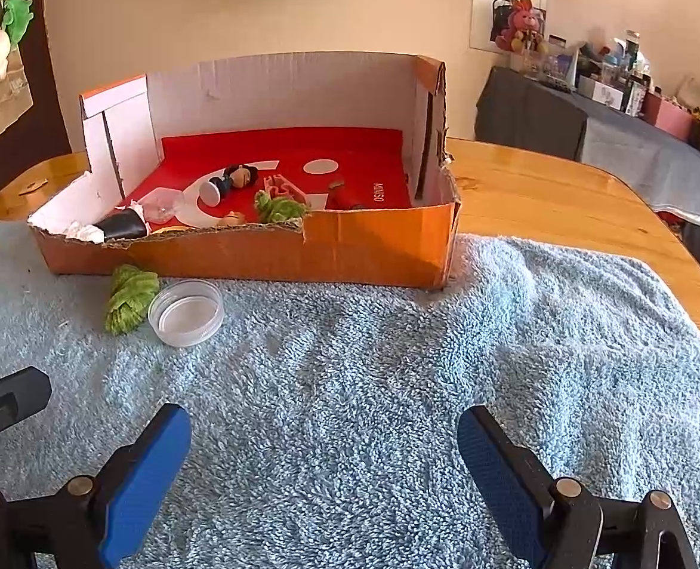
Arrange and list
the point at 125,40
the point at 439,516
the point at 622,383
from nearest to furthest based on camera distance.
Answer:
the point at 439,516, the point at 622,383, the point at 125,40

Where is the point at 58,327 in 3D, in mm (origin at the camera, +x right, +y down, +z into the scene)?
(-175, 23, 171)

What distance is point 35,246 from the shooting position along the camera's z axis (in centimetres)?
24.1

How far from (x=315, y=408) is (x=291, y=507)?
44 mm

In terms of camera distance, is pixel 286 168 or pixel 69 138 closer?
pixel 286 168

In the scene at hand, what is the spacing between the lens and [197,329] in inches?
6.73

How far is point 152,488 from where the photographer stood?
0.074m

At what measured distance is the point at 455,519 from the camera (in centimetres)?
10.8

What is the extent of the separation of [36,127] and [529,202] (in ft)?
5.790

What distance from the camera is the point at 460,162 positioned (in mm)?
375

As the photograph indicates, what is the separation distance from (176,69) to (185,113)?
0.050m

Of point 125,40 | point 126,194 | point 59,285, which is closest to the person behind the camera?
point 59,285

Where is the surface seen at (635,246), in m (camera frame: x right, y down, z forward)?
(0.273, -0.041, 0.271)

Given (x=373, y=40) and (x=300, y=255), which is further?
(x=373, y=40)

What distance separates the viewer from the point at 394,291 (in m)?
0.197

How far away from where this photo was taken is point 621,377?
152mm

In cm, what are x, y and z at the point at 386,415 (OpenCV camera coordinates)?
(1.6, 5.3, 14.3)

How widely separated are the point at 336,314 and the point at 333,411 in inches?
2.08

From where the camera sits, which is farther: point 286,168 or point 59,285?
point 286,168

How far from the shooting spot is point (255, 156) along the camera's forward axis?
346 millimetres

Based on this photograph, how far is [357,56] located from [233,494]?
342mm

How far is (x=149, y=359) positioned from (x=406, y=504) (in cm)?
13.5

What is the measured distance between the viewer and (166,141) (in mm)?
339
